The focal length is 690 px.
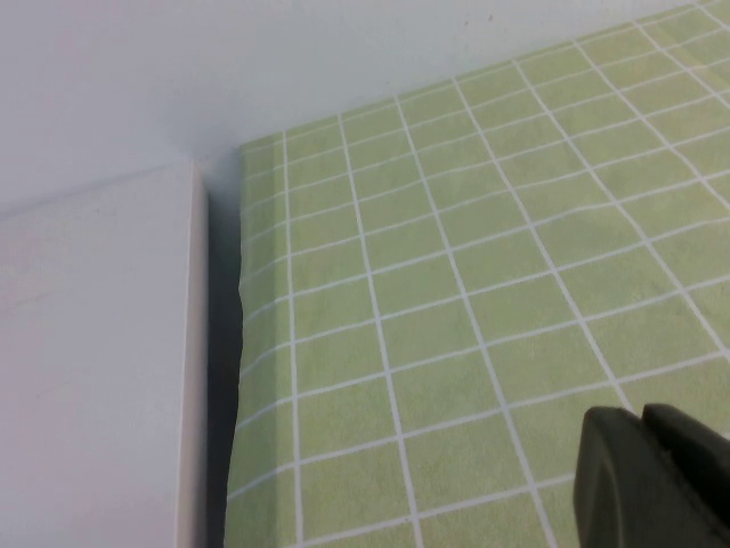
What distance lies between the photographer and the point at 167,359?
0.41 metres

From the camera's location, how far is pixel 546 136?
1.577 ft

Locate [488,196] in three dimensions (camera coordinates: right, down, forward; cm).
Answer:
(8.2, -5.6, 44.5)

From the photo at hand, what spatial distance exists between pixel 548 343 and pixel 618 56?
0.30m

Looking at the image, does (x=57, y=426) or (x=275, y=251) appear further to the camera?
(x=275, y=251)

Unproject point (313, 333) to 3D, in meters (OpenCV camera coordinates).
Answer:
(-0.027, 0.029, 0.391)

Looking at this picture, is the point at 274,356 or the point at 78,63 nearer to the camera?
the point at 274,356

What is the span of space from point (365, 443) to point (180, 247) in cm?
24.3

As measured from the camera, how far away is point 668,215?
1.264 feet

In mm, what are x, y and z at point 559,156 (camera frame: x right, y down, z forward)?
(131, -84, 457)

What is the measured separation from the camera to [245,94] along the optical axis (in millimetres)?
571

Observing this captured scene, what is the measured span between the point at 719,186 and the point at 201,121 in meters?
0.39

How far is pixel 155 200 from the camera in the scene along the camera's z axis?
565 millimetres

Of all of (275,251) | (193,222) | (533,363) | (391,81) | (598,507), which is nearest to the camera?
(598,507)

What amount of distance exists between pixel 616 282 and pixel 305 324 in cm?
17.1

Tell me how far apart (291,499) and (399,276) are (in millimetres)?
150

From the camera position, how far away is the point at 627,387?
0.31m

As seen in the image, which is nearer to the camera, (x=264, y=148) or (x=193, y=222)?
(x=193, y=222)

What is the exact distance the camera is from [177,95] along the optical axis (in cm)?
56.2

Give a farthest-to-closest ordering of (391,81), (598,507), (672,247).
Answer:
(391,81)
(672,247)
(598,507)

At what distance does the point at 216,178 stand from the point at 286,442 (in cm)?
34.2

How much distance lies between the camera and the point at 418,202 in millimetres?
462

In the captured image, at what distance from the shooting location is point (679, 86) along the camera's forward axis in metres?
0.48
